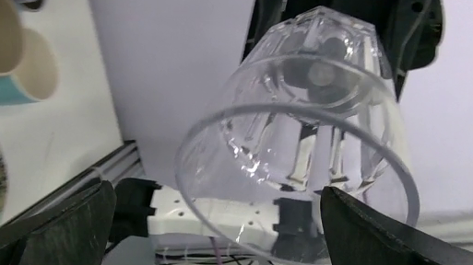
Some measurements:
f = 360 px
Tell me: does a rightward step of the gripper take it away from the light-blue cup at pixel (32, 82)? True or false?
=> true
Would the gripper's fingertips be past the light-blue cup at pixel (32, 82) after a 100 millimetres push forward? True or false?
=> false
